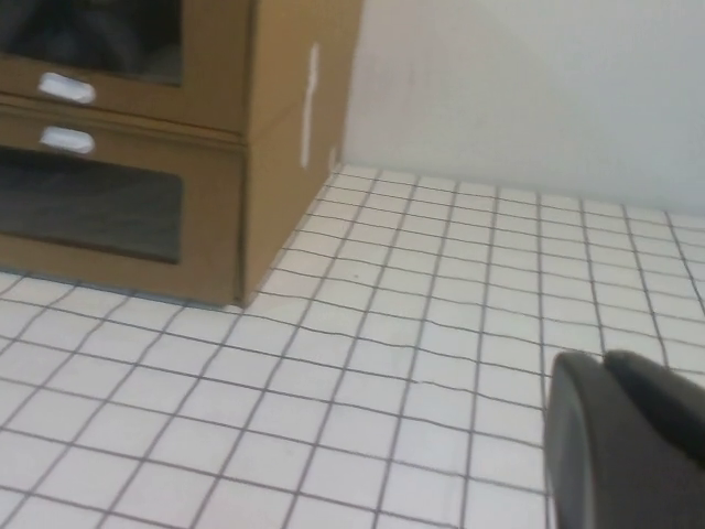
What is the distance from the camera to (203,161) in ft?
1.56

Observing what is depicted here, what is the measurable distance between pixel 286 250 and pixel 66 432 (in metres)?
0.27

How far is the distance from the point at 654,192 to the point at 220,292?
0.52m

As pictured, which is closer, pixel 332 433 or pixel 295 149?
pixel 332 433

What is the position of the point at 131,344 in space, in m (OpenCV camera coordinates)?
(-0.156, 0.053, 0.491)

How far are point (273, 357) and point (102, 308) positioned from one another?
5.83 inches

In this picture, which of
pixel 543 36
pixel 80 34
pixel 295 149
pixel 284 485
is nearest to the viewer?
pixel 284 485

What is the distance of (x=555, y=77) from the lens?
727 mm

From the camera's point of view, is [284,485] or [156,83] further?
[156,83]

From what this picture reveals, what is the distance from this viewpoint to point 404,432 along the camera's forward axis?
43.0 cm

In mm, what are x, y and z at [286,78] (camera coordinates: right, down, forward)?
(-44, -149, 516)

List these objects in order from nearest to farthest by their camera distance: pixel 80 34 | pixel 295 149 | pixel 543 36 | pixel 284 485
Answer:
pixel 284 485 → pixel 80 34 → pixel 295 149 → pixel 543 36

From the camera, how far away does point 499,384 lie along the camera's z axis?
18.83 inches

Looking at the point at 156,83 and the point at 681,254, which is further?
the point at 681,254

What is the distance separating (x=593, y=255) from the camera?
2.157ft

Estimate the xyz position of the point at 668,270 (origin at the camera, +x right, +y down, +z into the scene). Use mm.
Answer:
(308, -1, 638)

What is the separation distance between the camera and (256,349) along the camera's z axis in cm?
49.4

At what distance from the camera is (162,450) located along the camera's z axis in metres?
0.41

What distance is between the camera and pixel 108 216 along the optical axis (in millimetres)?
519

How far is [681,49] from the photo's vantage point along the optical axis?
0.68 m

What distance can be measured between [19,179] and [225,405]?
0.25m

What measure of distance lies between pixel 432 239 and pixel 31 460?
410mm

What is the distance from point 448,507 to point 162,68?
334 mm
